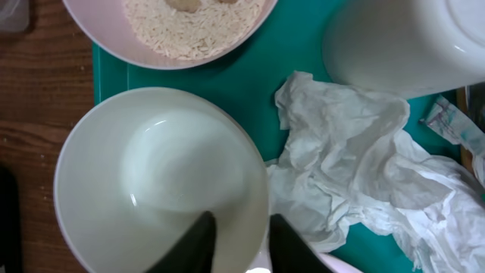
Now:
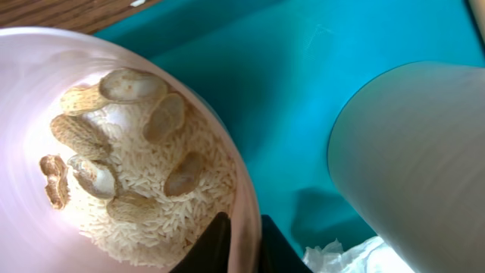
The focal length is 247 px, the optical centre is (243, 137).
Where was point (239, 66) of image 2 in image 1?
out of view
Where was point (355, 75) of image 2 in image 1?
out of view
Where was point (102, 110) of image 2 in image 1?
out of view
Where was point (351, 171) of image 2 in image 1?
[344, 17]
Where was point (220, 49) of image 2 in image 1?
out of view
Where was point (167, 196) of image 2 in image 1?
[208, 0]
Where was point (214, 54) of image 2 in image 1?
out of view
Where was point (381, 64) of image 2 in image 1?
out of view
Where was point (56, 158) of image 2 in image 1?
out of view
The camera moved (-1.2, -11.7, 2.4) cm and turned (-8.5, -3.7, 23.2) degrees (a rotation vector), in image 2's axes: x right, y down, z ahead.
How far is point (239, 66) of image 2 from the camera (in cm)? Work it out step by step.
In image 1: out of view, so can't triangulate
Depth by eye ≈ 10.6 cm
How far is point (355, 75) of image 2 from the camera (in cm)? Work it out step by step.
In image 1: out of view, so can't triangulate
Depth by eye ≈ 10.5 cm
